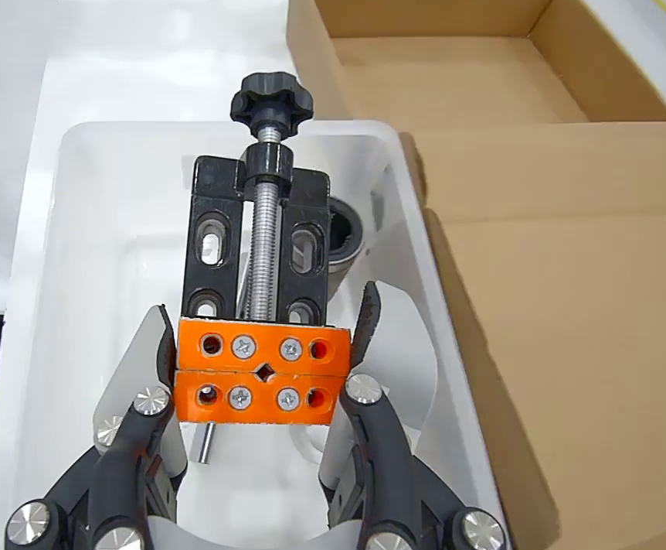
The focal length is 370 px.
The depth offset of the dark cylindrical sleeve @ (348, 231) relative to the small black vise @ (260, 270) is 12.4 centimeters.
Pixel (464, 394) has a depth from the camera of 18.1 centimeters.
Pixel (113, 93) and pixel (372, 1) are 28.4 centimeters apart.
The distance between the lens and pixel (113, 93) is 33.9 centimeters.
Pixel (539, 517) lies at roughly 15.9 centimeters from the camera.
From the small black vise @ (260, 270) to the dark cylindrical sleeve @ (348, 231) it is 13.0 centimeters.
